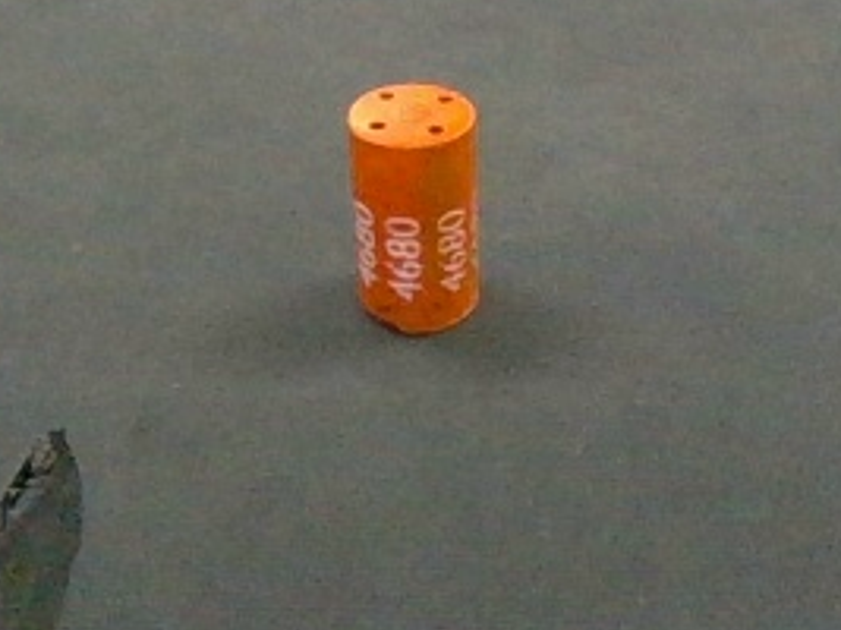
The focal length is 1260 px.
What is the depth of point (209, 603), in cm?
34.7
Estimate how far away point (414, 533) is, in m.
0.37
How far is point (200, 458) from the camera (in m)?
0.40
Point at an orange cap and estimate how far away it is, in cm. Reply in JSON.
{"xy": [417, 209], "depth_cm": 42.5}
